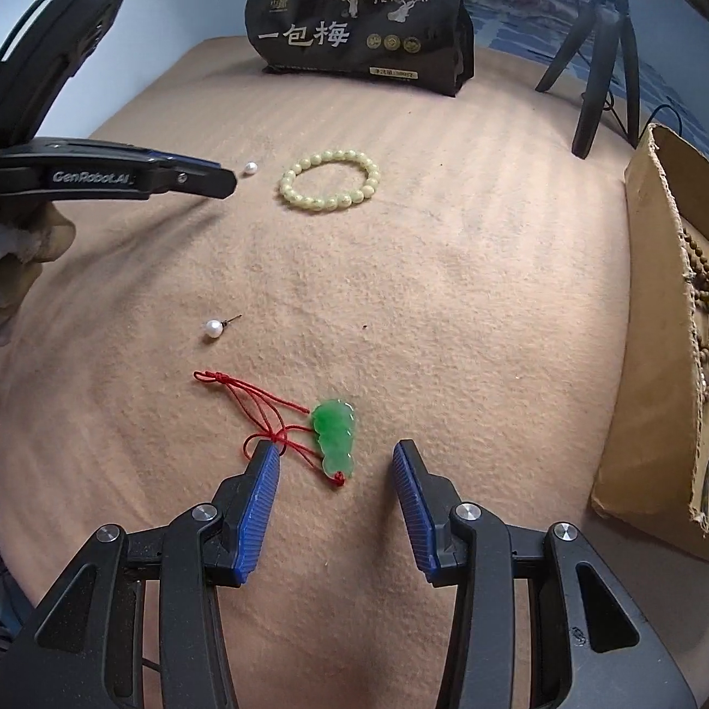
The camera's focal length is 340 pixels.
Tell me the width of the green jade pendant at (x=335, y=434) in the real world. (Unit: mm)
16mm

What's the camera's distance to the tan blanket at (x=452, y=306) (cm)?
15cm

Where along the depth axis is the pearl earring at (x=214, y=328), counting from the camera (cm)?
15cm

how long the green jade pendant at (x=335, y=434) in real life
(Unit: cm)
3cm

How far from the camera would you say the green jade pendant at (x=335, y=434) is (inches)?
5in

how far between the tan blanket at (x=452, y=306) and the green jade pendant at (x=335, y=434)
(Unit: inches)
3in

